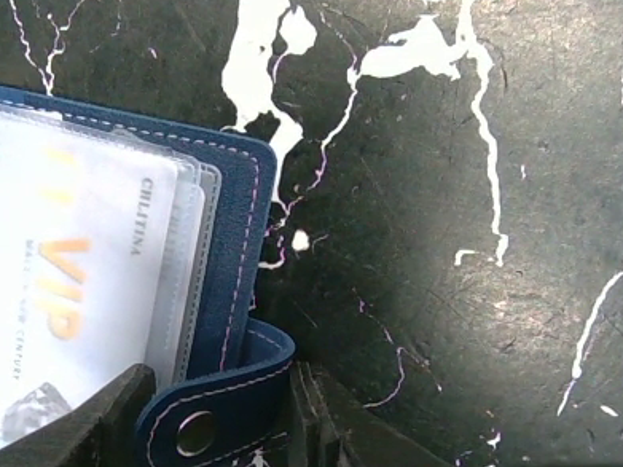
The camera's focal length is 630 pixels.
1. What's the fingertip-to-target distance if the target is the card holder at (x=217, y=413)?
Roughly 27 mm
